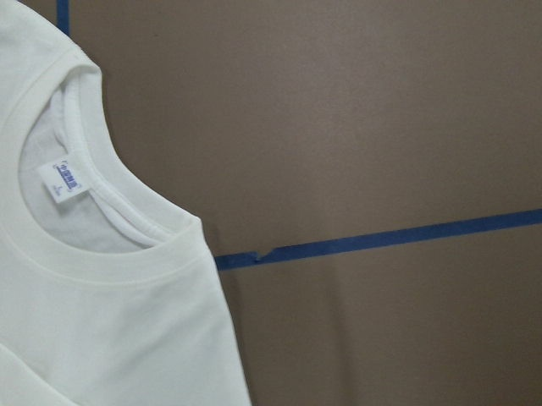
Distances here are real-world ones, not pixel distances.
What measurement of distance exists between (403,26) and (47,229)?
0.309 m

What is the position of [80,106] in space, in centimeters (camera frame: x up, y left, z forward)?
(7.2, 14.5, 29.6)

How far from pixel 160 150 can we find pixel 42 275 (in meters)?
0.117

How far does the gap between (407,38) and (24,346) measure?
35.5cm

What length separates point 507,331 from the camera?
0.256 meters

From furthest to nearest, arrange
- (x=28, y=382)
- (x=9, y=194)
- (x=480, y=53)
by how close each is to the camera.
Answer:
(x=480, y=53), (x=9, y=194), (x=28, y=382)

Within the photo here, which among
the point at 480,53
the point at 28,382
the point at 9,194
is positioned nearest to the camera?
the point at 28,382

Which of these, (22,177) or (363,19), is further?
(363,19)

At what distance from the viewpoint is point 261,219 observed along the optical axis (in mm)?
277

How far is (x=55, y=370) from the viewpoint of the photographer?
0.254 metres

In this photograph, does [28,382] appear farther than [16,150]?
No

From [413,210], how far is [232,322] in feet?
0.485

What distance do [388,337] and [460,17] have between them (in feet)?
0.833

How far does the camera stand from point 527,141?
0.941 ft

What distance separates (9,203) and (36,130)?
5.7 centimetres

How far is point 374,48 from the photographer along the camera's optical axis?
0.306 m

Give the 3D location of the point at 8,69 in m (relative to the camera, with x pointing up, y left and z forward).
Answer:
(0.102, 0.203, 0.300)

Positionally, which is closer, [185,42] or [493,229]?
[493,229]

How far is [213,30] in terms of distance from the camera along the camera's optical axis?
12.33 inches

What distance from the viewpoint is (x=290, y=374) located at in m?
0.254

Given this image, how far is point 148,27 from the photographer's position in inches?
12.40

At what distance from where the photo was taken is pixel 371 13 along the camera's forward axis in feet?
1.029

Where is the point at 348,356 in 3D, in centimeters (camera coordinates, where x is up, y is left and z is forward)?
(-10.1, -5.0, 25.5)
